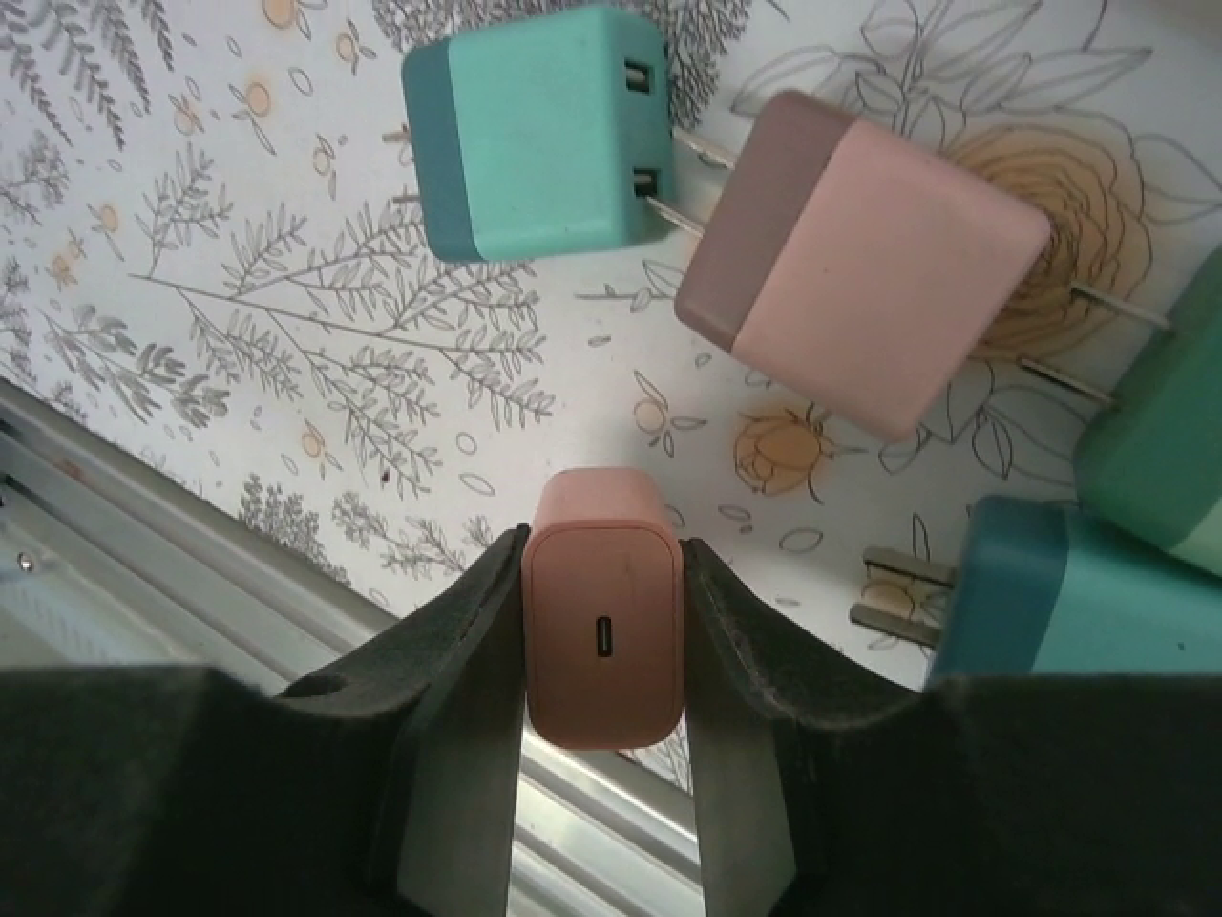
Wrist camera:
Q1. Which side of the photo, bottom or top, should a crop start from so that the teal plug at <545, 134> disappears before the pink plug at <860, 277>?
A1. top

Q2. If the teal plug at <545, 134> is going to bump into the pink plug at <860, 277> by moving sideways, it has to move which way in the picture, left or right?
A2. right

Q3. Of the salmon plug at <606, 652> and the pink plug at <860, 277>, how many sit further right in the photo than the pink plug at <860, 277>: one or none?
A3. none

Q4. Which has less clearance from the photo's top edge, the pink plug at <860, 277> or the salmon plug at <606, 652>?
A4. the pink plug

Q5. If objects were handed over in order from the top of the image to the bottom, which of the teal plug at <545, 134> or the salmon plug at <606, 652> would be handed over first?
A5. the teal plug

